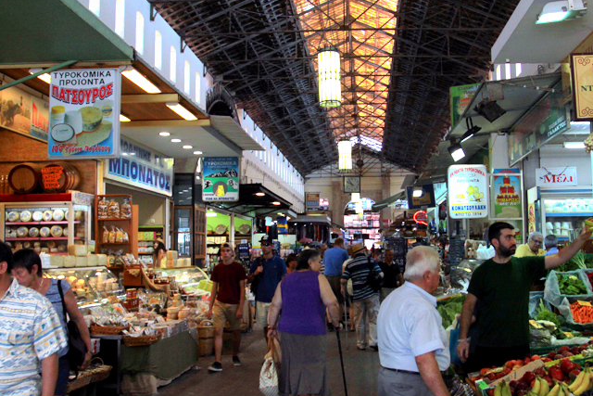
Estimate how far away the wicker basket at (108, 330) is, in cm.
718.8
